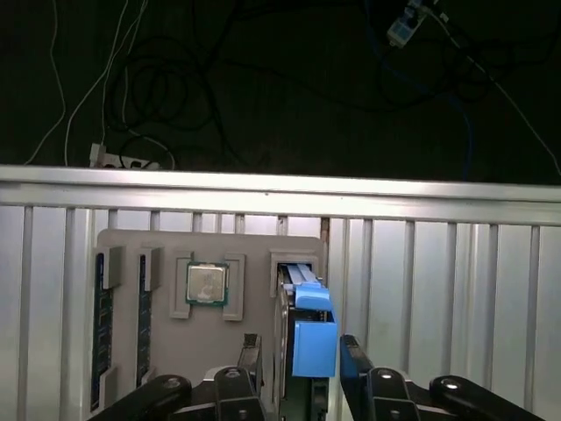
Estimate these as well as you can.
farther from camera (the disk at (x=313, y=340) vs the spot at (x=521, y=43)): The spot at (x=521, y=43)
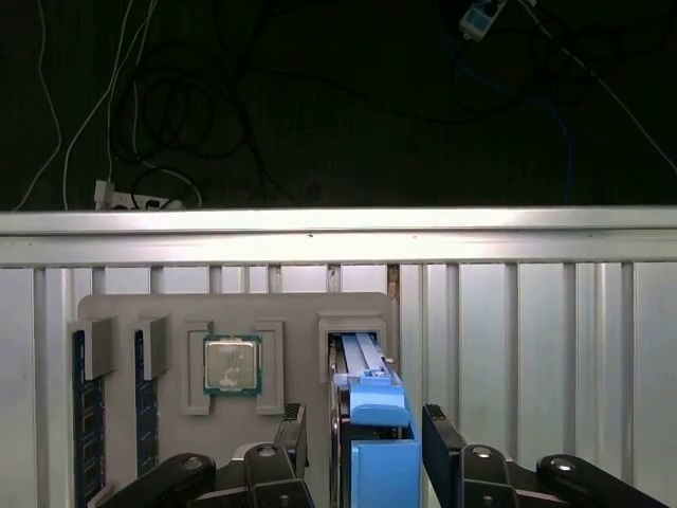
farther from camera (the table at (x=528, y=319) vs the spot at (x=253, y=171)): The spot at (x=253, y=171)
